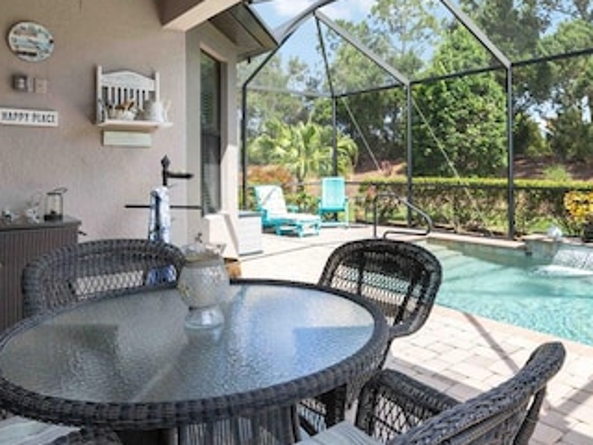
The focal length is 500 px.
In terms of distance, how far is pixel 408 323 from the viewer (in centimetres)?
219

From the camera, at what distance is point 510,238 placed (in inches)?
325

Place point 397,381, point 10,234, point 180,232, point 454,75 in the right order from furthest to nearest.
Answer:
1. point 454,75
2. point 180,232
3. point 10,234
4. point 397,381

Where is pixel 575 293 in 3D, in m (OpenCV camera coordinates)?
(3.33, 0.84, 5.79)

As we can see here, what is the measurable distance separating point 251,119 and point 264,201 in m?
2.93

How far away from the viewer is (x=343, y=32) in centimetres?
907

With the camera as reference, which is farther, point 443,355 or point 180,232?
point 180,232

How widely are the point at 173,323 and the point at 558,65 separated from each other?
10.4m

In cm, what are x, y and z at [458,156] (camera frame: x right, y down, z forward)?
(365, -148, 1078)

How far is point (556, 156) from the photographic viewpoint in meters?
10.3

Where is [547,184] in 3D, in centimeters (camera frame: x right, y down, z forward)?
(457, -69, 865)

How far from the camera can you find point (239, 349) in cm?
159

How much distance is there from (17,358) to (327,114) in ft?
39.8

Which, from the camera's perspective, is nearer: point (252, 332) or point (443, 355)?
point (252, 332)

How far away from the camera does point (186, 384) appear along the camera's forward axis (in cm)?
138

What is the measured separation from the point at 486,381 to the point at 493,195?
700 cm

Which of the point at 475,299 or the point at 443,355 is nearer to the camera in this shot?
the point at 443,355

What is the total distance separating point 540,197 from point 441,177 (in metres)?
2.50

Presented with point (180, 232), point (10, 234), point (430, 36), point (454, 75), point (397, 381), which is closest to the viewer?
point (397, 381)

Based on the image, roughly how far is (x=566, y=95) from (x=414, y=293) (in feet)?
31.6

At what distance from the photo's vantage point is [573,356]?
3.35 meters

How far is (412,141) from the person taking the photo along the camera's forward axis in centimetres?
1085

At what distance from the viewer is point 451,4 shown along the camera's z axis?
22.9 feet
